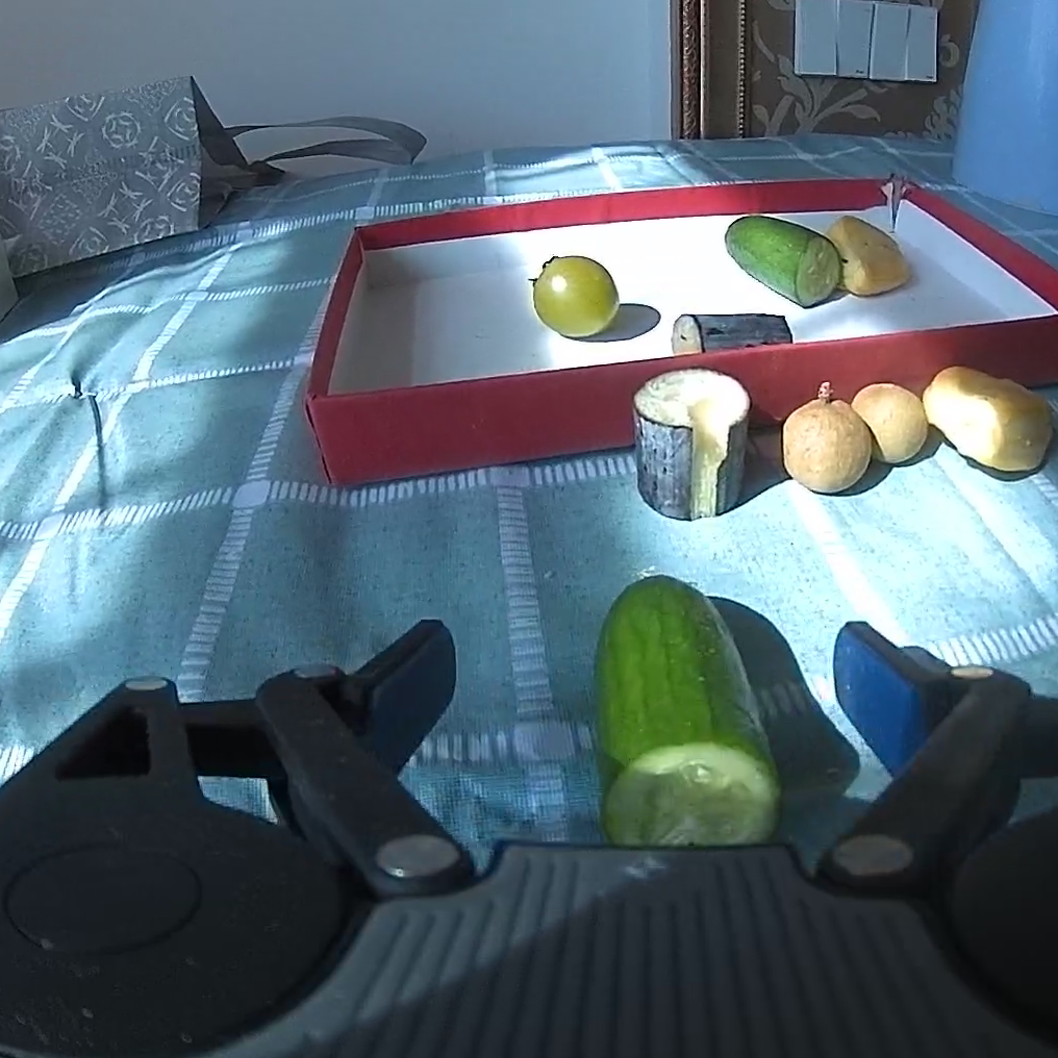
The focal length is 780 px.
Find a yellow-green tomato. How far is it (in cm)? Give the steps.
Position in the image: (575, 298)
Opposite edges: (532, 297), (618, 297)
Span in the image = 618 - 532 = 86 px
Actual span: about 3.5 cm
Distance from the camera = focal length * actual span / span in the image = 780 * 3.5 / 86 = 31.7 cm
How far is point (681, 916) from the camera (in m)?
0.05
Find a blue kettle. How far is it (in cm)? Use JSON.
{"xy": [1049, 133], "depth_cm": 50.7}
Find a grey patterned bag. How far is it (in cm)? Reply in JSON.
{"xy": [89, 175], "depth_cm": 44.1}
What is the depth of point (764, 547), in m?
0.23
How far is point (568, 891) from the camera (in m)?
0.06
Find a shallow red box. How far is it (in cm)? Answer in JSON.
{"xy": [453, 358], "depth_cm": 31.5}
